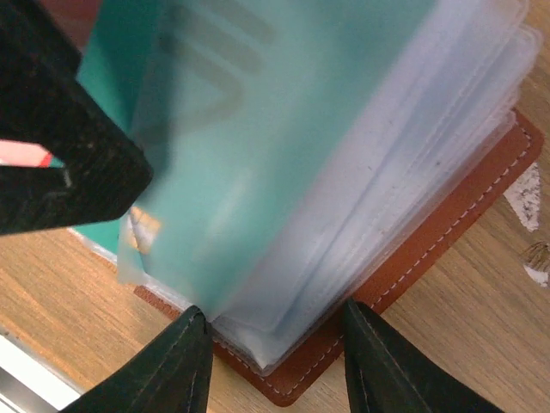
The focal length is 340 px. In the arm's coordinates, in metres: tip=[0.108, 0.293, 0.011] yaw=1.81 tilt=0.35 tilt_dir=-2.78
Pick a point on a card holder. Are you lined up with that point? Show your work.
Card holder: at (495, 172)
Spot straight below the gripper: (278, 323)
Gap right in the image ≈ 0.059 m
Gap up in the image ≈ 0.042 m
Image right, in the arm's axes = (cos(yaw), sin(yaw)) = (cos(1.81), sin(1.81)) = (-0.237, 0.972)
Image up, in the arm's axes = (-sin(yaw), cos(yaw)) = (-0.972, -0.237)
Move = gap right * image right + gap up * image up = 0.059 * (-0.237, 0.972) + 0.042 * (-0.972, -0.237) = (-0.055, 0.047) m
Goal = tip + move = (0.108, 0.293) + (-0.055, 0.047) = (0.053, 0.340) m
Distance to move = sqrt((-0.055)^2 + 0.047^2) = 0.072 m
Lined up (within 0.02 m)? 0.072 >= 0.02, so no
